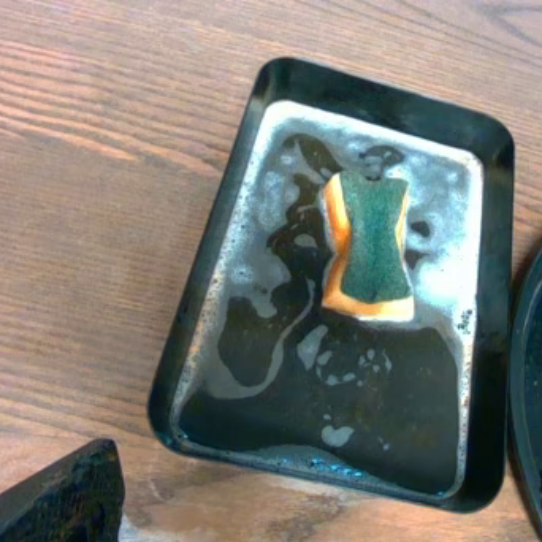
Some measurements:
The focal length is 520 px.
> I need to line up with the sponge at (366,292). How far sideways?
2.0 cm to the right.
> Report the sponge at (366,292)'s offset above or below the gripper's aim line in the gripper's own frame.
6.5 cm down.
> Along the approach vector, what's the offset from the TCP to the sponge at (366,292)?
About 20.1 cm.
